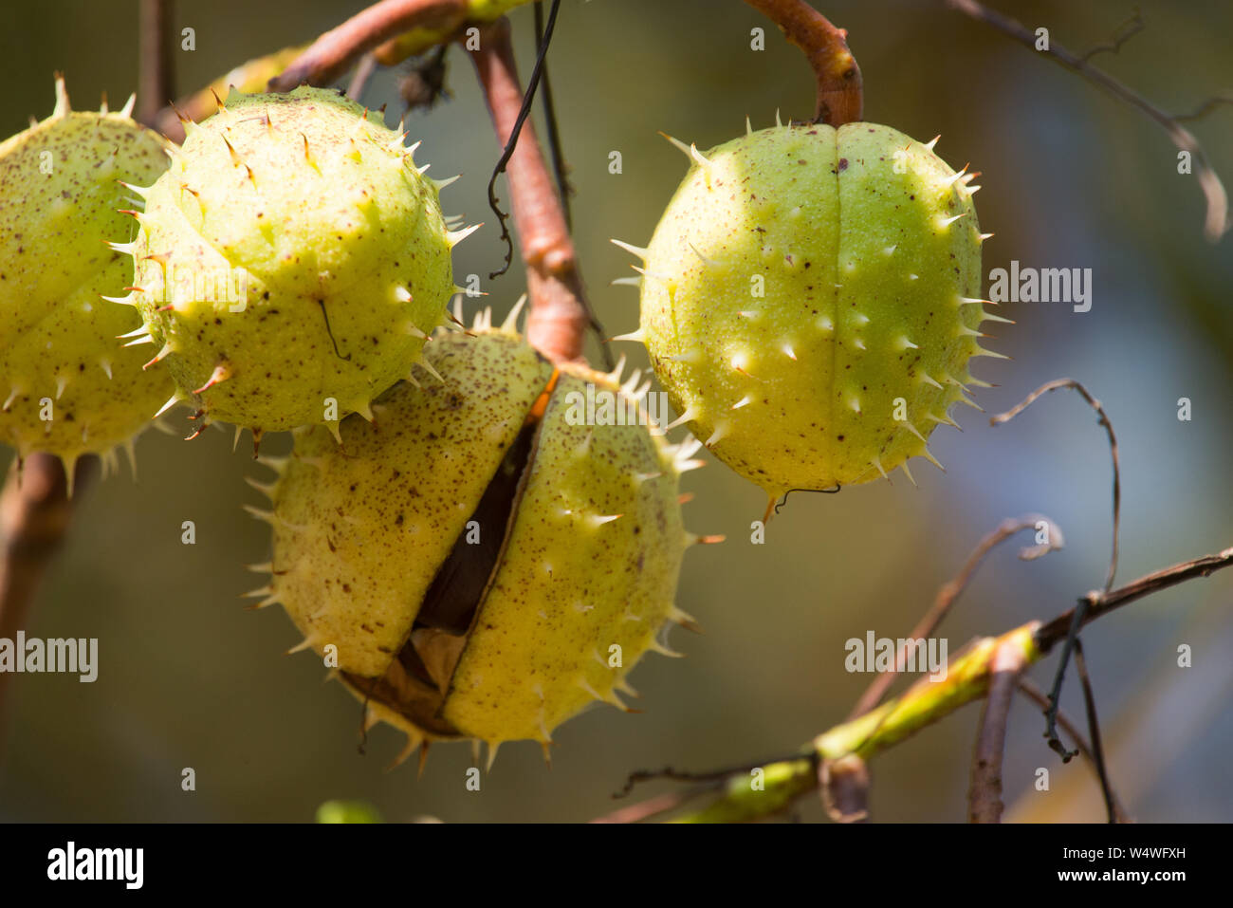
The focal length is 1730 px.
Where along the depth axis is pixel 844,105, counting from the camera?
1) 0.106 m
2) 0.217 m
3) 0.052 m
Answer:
2
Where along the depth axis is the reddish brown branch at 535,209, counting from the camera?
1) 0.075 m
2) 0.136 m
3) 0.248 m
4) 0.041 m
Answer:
3
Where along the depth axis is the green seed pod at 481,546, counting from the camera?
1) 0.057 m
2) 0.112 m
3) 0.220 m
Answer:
3
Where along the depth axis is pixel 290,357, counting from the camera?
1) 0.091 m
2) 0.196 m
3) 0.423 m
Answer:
2
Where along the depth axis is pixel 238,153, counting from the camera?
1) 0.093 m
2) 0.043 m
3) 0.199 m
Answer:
3
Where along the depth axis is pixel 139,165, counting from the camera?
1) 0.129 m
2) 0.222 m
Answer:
2
